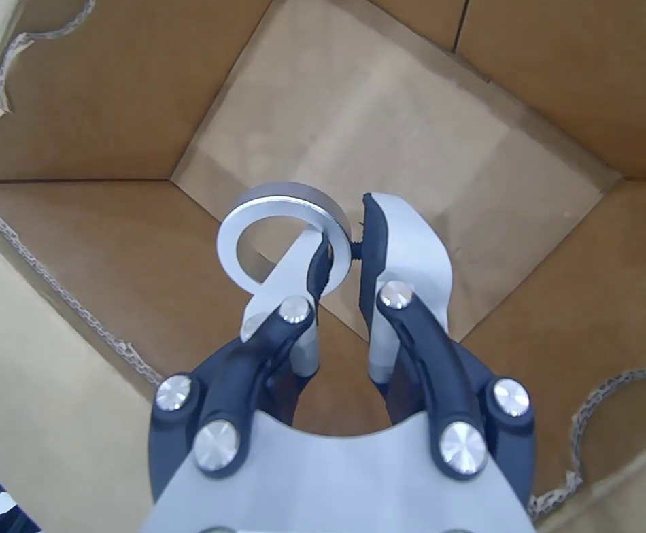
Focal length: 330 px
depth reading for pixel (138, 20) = 17.0 centimetres
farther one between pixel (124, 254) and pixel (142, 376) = Pixel (124, 254)
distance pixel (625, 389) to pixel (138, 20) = 29.6 centimetres
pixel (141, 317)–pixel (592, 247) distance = 26.0 centimetres
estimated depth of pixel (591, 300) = 15.5 centimetres
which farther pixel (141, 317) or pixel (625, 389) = Pixel (141, 317)
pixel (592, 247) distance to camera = 18.0 centimetres
